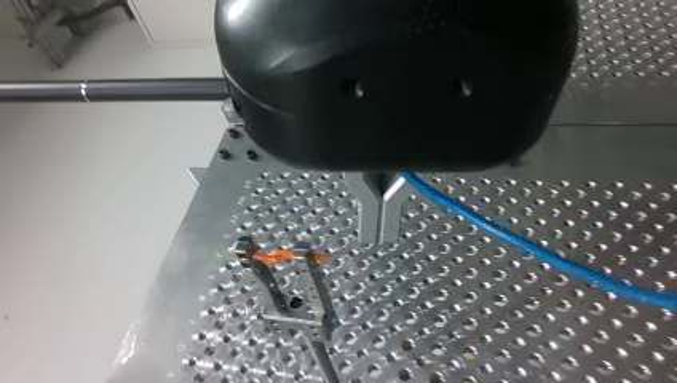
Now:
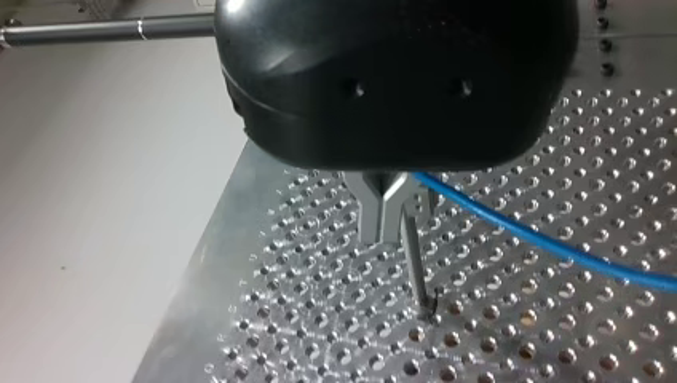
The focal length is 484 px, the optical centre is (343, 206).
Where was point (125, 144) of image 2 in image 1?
[74, 184]
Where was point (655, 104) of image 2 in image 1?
[553, 195]
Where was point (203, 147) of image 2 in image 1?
[156, 188]
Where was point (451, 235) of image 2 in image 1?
[368, 323]
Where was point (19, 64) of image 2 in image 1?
out of view
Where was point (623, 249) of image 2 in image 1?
[518, 340]
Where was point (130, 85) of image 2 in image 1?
[81, 123]
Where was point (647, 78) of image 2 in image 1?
[547, 170]
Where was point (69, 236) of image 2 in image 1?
[13, 282]
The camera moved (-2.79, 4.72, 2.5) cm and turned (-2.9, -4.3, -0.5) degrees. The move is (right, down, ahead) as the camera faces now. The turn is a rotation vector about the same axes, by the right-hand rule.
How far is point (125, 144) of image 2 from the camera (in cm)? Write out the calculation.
Same point in image 1: (74, 184)
Lens distortion: small
Corrected for the turn = (74, 184) rotated by (2.9, 4.3, 0.5) degrees = (119, 159)
Shift in y = 159 − 144 = 15 px
Pixels from centre = 159 − 206 = -47 px
Depth = (focal length × move down − pixels from centre × move ahead) / shift = (484 × 4.72 − (-47) × 2.5) / 15 = (2284.48 − (-117.5)) / 15 = 2401.98 / 15 = 160.1 cm
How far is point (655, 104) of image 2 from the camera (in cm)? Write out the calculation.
Same point in image 1: (553, 195)
Lens distortion: small
Corrected for the turn = (553, 195) rotated by (2.9, 4.3, 0.5) degrees = (598, 172)
Shift in y = 172 − 104 = 68 px
Pixels from centre = 172 − 206 = -34 px
Depth = (focal length × move down − pixels from centre × move ahead) / shift = (484 × 4.72 − (-34) × 2.5) / 68 = (2284.48 − (-85)) / 68 = 2369.48 / 68 = 34.8 cm
